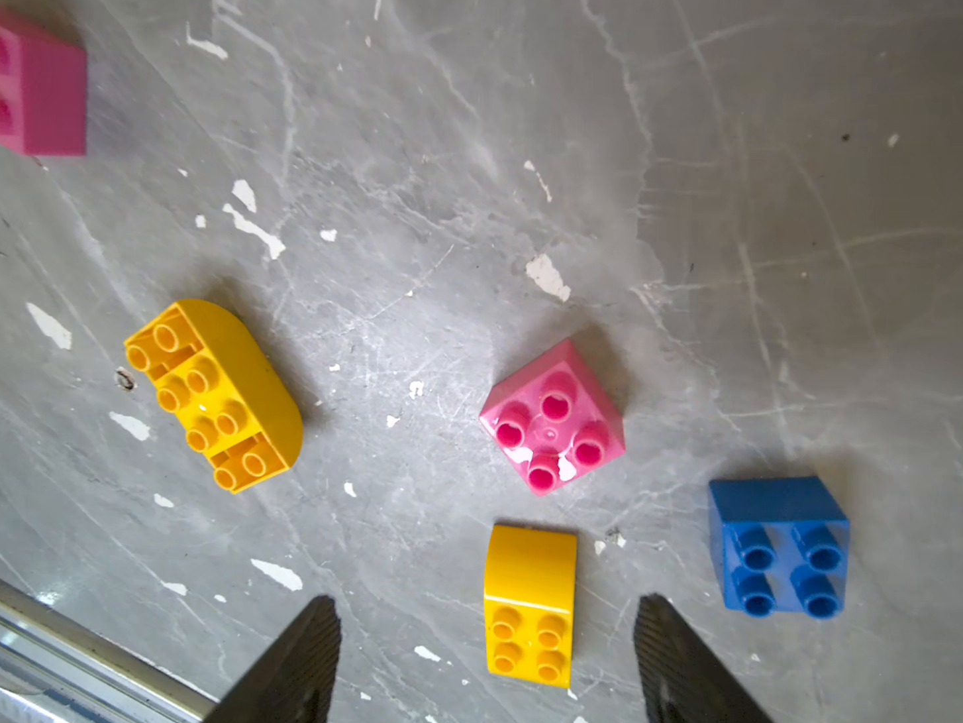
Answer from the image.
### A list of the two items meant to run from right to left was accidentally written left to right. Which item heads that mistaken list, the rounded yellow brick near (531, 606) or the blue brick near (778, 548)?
the rounded yellow brick

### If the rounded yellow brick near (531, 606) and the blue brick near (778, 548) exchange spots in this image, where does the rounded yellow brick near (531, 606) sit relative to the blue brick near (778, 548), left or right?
right

